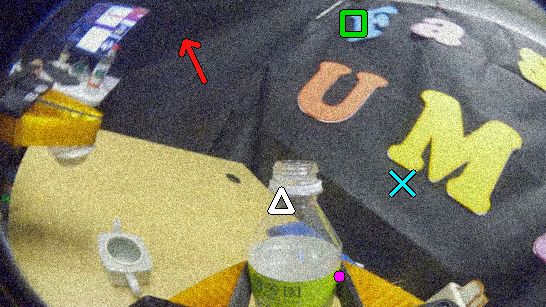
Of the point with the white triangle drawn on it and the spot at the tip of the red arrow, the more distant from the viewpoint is the spot at the tip of the red arrow.
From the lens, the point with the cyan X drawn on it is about 49 cm away.
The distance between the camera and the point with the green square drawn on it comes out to 91 cm.
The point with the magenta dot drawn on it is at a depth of 11 cm.
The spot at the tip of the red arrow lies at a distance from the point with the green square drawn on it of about 91 cm.
